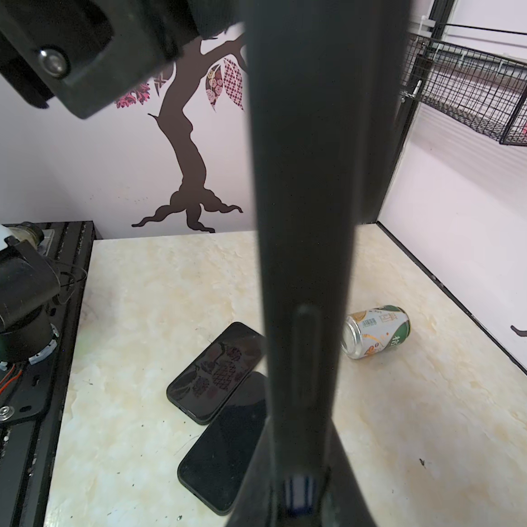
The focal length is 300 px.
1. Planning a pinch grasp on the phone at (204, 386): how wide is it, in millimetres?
71 millimetres.
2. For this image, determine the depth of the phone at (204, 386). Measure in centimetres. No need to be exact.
41 centimetres.
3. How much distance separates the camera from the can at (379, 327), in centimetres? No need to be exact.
48 centimetres.
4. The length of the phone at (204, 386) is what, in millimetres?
147 millimetres.
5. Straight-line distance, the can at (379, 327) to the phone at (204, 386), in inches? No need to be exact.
11 inches.
